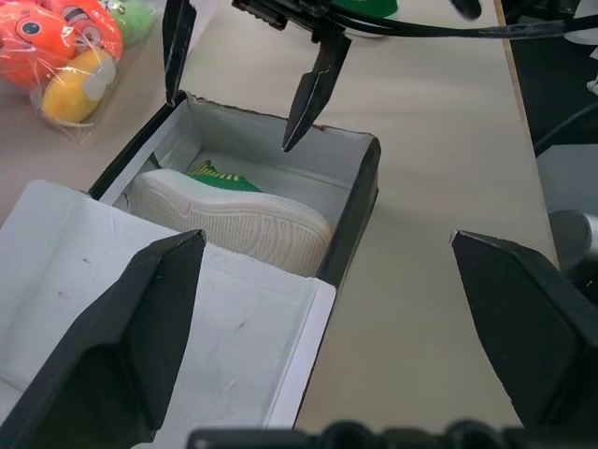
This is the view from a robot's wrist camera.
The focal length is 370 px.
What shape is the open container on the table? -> It is a rectangular box.
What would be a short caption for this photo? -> Robot gripper above an open shoebox
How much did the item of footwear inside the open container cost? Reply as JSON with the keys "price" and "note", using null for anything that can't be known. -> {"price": null, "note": "The photo can't show what it cost."}
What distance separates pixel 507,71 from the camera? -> 38.1 centimeters.
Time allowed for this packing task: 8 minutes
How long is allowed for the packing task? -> The packing task is allowed 8 minutes.
